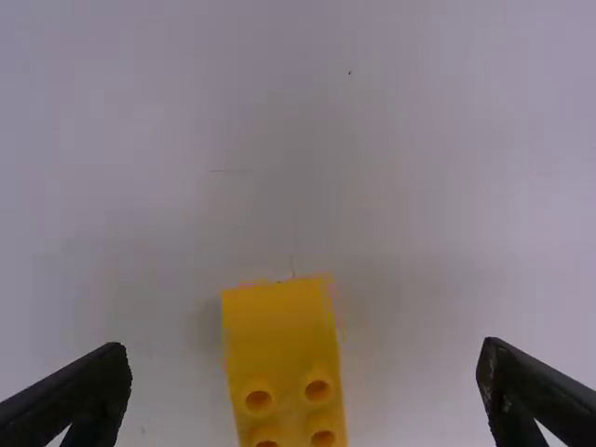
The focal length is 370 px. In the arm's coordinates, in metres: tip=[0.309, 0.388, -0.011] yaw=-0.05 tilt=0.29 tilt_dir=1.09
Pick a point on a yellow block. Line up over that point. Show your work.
Yellow block: at (284, 345)
Where the gripper would land: (301, 361)
Error right in the picture ≈ -0.005 m
Error up in the picture ≈ 0.006 m
Picture right, in the arm's axes = (cos(yaw), sin(yaw)) = (cos(-0.05), sin(-0.05)) = (0.999, -0.050)
Picture up, in the arm's axes = (-sin(yaw), cos(yaw)) = (0.050, 0.999)
Move = error right · picture right + error up · picture up = -0.005 · (0.999, -0.050) + 0.006 · (0.050, 0.999) = (-0.005, 0.006) m
New position = tip + move = (0.309, 0.388) + (-0.005, 0.006) = (0.304, 0.394) m
Distance to move = √((-0.005)² + 0.006²) = 0.008 m
Already lined up (within 0.02 m)? 0.008 < 0.02, so yes
